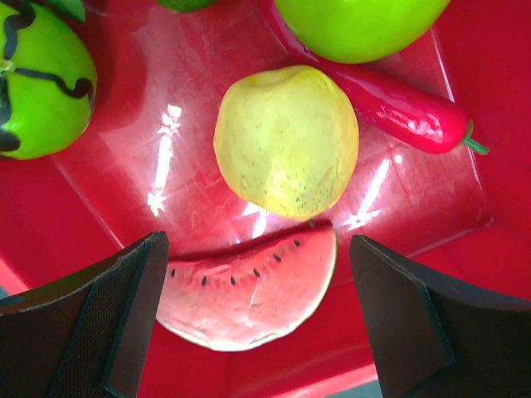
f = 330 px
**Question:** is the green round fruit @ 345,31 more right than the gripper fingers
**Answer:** yes

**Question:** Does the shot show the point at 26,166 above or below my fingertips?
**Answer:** above

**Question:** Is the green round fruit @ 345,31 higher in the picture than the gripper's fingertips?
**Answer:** yes

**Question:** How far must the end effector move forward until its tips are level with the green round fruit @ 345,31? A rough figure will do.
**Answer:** 6 centimeters

